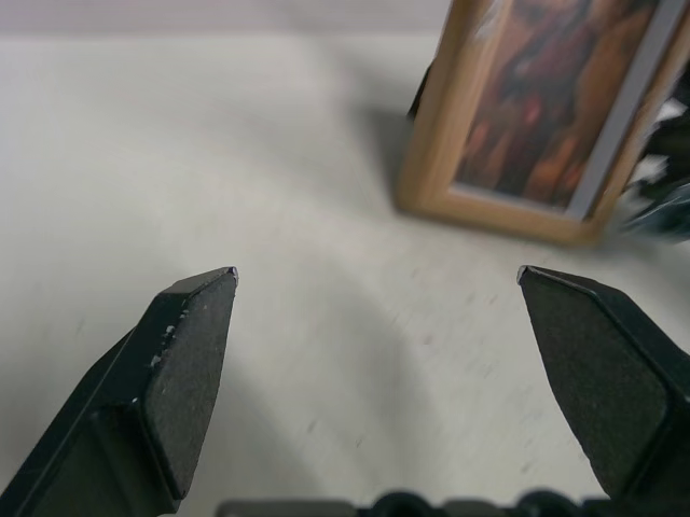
If I'm looking through this camera, how far away is point 202,375 in centimetres? Leave out the unit.

8.0

If I'm looking through this camera, how far away is point 155,256 in centimetres? Leave out the unit.

13.5

If I'm looking through this camera, how far away is point 541,172 in centimetres? Leave out the unit.

20.1

If I'm looking through this camera, how far away is point 541,181 in centimetres? Leave out the unit.

20.3

If I'm looking through this camera, how far away is point 613,421 in centimetres? Leave out the unit.

7.0

